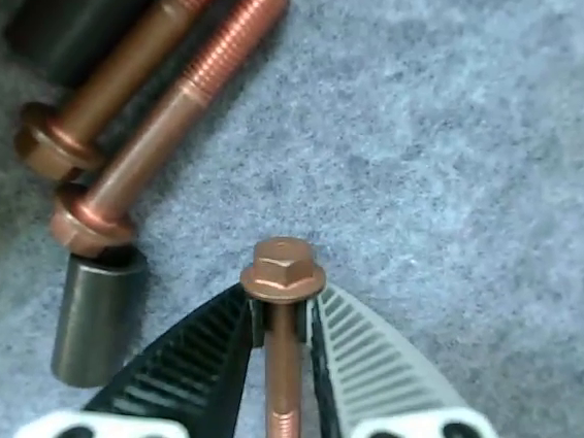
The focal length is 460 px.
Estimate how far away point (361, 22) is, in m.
0.100
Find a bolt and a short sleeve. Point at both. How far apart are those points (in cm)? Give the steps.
Bolt: pixel (283, 382), depth ≈ 11.8 cm
Short sleeve: pixel (96, 316), depth ≈ 10.7 cm
Offset across the image ≈ 4.7 cm
Depth offset = 11.8 - 10.7 = 1.1 cm
Distance = sqrt(offset across the image^2 + depth offset^2) = sqrt(4.7^2 + 1.1^2) = 4.8 cm
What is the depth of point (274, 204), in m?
0.112
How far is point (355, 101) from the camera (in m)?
0.104
